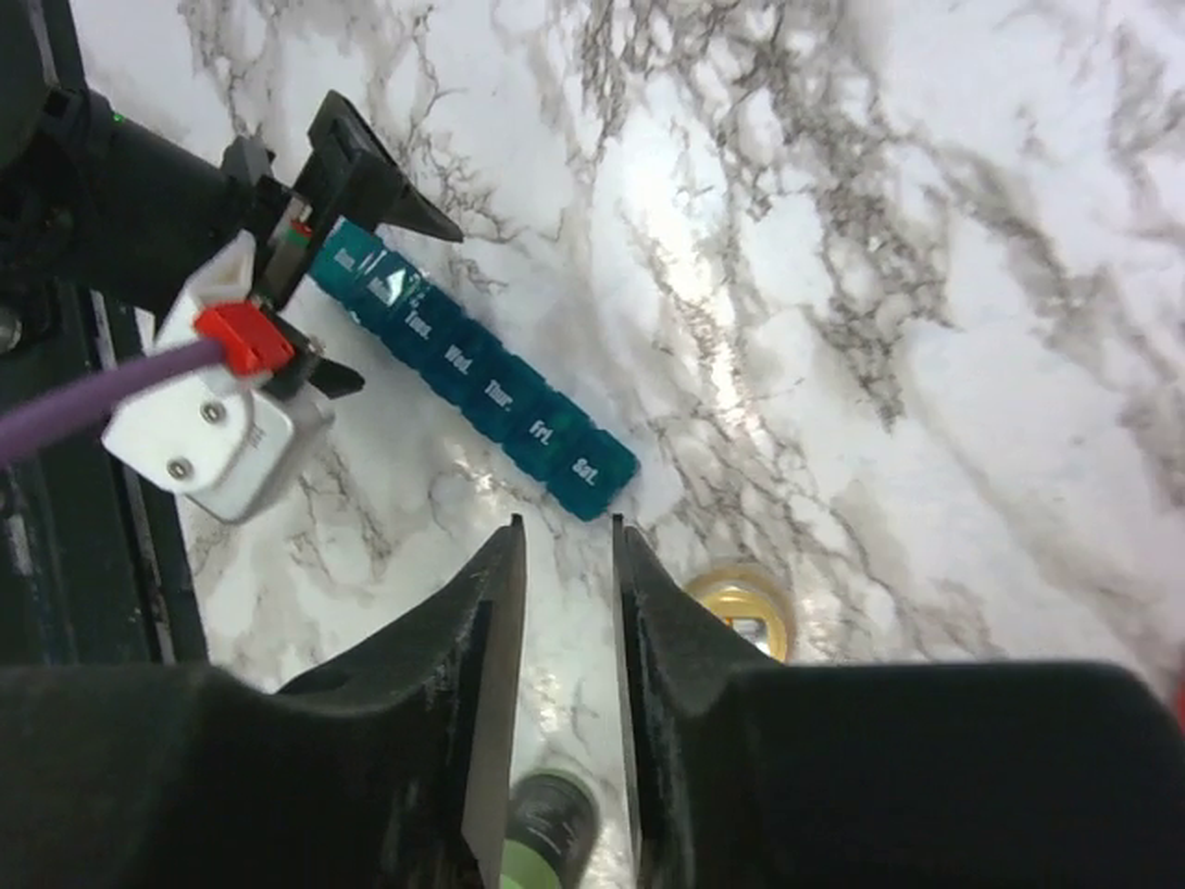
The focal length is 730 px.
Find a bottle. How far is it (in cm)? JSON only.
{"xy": [552, 825], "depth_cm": 30.1}
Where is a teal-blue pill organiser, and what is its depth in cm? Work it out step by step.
Position in the image: (545, 434)
Opposite edges: (444, 397), (495, 338)
Size in the image = √((495 − 444)² + (397 − 338)²) = 78 px
Actual size ≈ 3.8 cm
Depth = focal length × actual size ÷ size in the image = 730 × 3.8 ÷ 78 = 35.6 cm
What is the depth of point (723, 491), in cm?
35.5
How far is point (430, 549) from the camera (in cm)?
37.8
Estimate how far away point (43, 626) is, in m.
0.412
